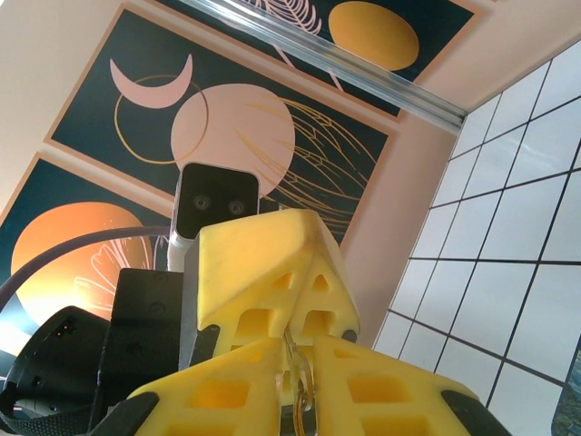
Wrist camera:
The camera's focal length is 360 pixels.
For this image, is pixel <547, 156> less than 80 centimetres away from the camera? Yep
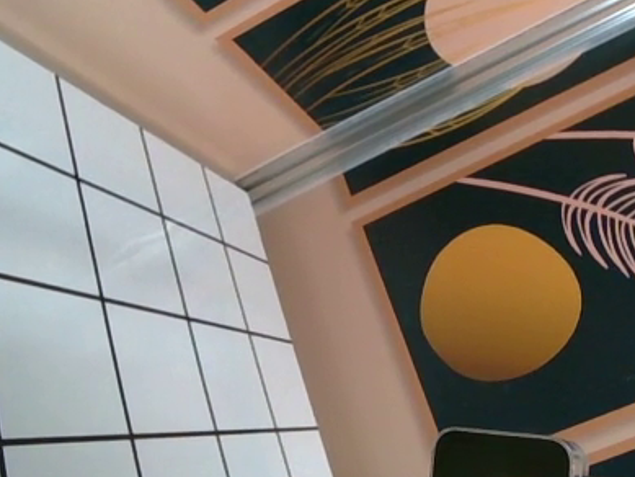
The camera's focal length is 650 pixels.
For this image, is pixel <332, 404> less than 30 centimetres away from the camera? Nope
